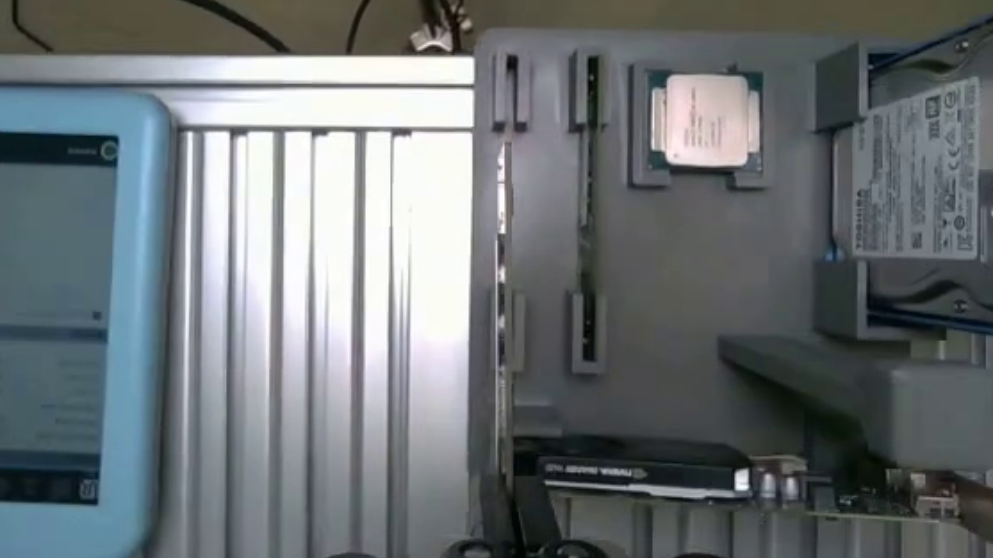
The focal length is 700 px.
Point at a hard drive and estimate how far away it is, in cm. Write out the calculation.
Pixel: (931, 164)
Endpoints: (928, 45), (928, 323)
Apparent size = 323 - 45 = 278 px
Actual size ≈ 10.4 cm
Depth = focal length × actual size / apparent size = 700 × 10.4 / 278 = 26.2 cm
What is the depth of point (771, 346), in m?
0.295
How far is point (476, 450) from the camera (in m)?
0.330
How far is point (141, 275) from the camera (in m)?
0.308
